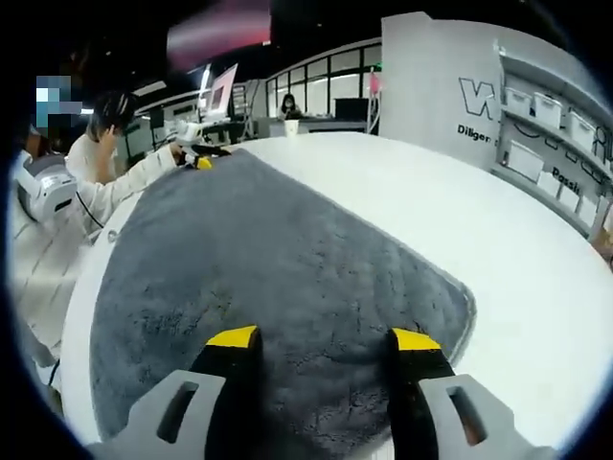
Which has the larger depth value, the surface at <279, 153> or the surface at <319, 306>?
the surface at <279, 153>

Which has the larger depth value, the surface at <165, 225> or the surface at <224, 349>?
the surface at <165, 225>

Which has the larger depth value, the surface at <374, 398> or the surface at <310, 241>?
the surface at <310, 241>

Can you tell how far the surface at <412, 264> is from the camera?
6.7 inches

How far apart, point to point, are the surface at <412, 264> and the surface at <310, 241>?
3.9 inches

